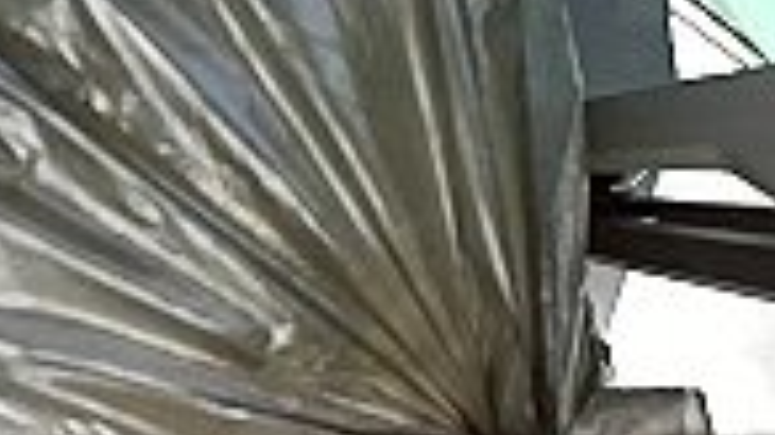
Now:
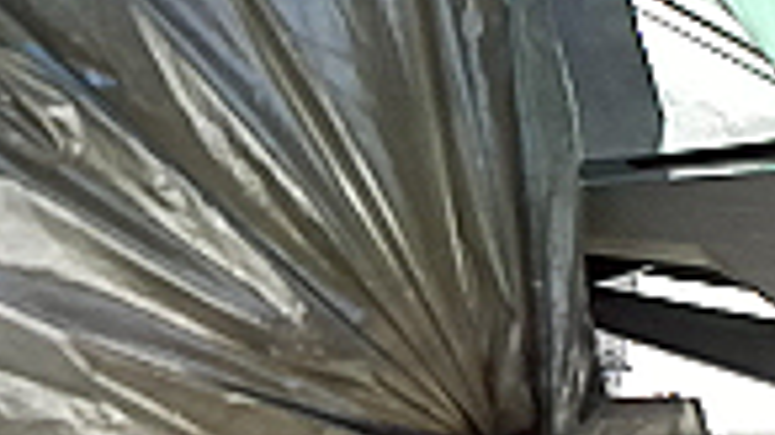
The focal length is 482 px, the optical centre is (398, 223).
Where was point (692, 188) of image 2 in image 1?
[722, 95]
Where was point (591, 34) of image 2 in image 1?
[624, 5]
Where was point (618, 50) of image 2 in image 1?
[648, 26]
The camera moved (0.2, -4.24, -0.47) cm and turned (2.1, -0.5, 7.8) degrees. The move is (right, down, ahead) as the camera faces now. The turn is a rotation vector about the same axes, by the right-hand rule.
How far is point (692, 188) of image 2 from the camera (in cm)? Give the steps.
In image 1: (722, 95)
Lens distortion: small
Without the rotation = (722, 95) rotated by (-2.1, 0.5, -7.8) degrees = (706, 70)
Shift in y = 70 - 188 = -118 px
Pixels from centre = 70 - 223 = -153 px
Depth = (focal length * move down - pixels from centre * move ahead) / shift = (482 * (-4.24) - (-153) * (-0.47)) / (-118) = (-2043.68 - 71.91) / (-118) = -2115.59 / (-118) = 17.9 cm
